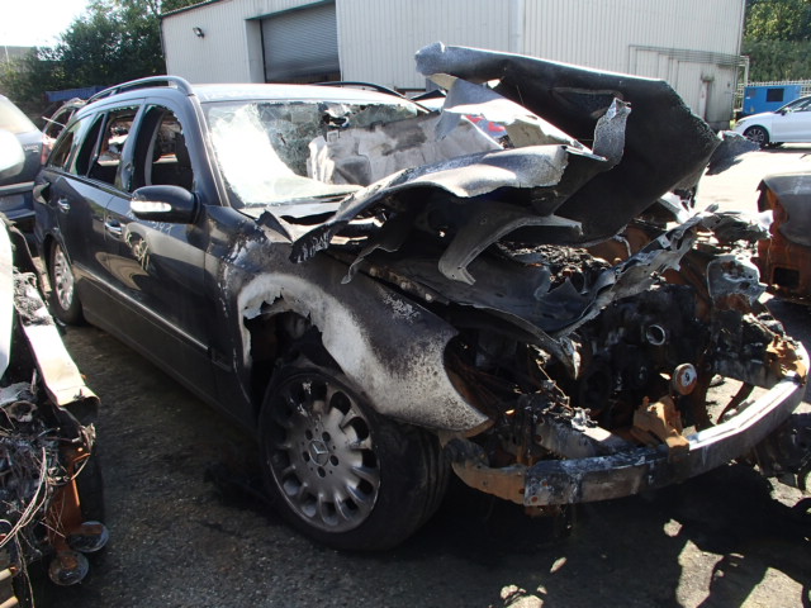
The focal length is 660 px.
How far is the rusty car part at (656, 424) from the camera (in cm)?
162.8
